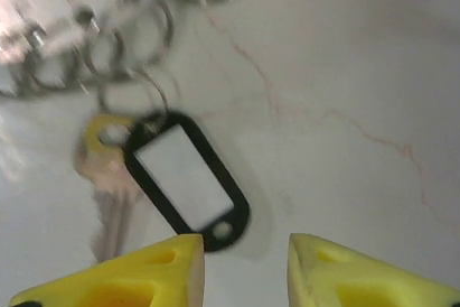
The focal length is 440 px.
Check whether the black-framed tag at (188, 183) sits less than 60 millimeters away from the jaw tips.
Yep.
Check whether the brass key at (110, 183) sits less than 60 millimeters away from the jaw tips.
Yep.
